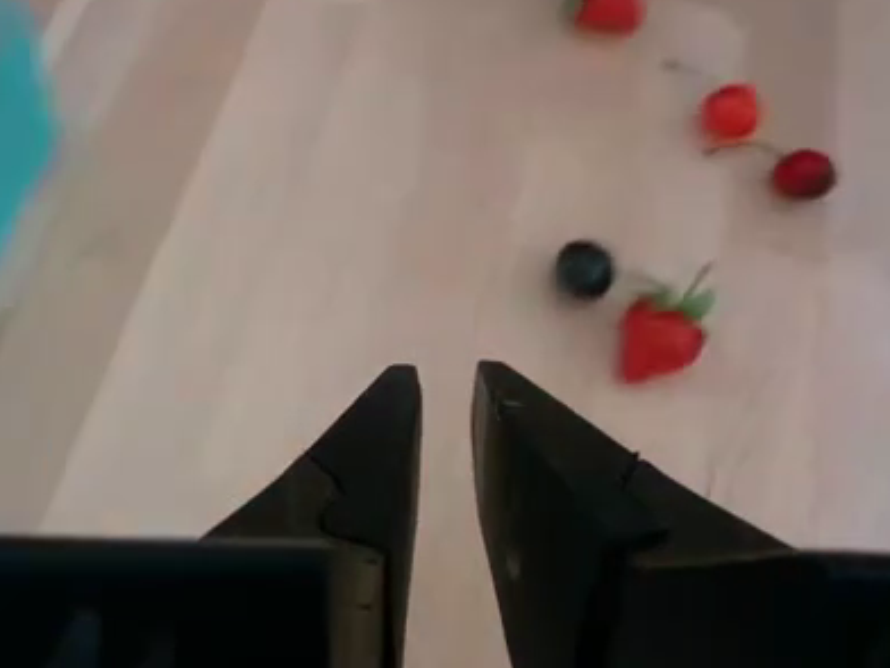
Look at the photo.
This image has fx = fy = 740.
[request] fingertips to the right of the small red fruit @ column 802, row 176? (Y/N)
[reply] N
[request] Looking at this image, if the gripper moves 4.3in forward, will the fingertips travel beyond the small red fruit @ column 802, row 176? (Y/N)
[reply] N
